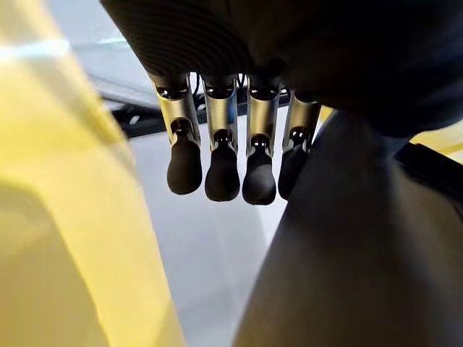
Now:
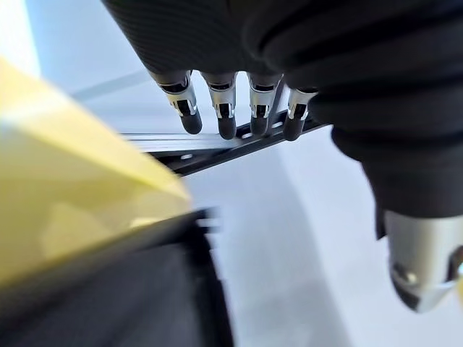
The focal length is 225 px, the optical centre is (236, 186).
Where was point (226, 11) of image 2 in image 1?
on the gripper
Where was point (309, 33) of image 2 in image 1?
on the gripper
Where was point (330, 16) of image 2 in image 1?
on the gripper
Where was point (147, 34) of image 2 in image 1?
on the gripper
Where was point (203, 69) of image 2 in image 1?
on the gripper
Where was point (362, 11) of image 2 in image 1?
on the gripper
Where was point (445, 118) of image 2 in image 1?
on the gripper
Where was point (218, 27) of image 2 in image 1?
on the gripper
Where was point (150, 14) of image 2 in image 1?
on the gripper
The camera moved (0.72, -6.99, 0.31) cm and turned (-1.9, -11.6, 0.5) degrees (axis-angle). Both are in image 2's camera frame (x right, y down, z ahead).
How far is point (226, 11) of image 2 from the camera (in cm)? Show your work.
In image 1: it moves with the camera, so can't triangulate
Estimated depth ≈ 5.9 cm
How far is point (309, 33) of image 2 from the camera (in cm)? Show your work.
In image 1: it moves with the camera, so can't triangulate
Estimated depth ≈ 5.4 cm
